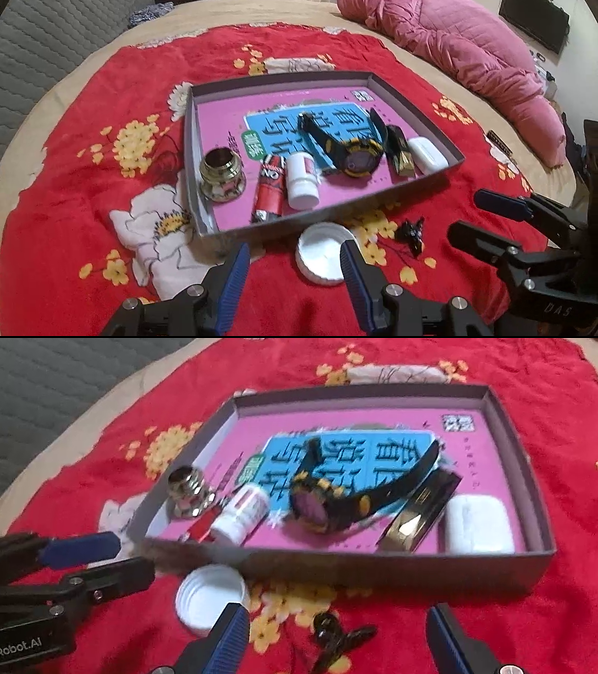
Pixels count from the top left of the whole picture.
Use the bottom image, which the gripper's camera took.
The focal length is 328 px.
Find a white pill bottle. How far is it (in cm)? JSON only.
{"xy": [240, 511], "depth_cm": 22.4}
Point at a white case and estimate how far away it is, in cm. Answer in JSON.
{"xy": [478, 525], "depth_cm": 18.7}
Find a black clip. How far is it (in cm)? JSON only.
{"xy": [338, 639], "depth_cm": 17.3}
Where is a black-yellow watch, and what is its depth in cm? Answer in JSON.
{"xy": [346, 498], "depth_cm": 20.3}
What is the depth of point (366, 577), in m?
0.194
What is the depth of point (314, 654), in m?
0.177
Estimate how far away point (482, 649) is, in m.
0.085
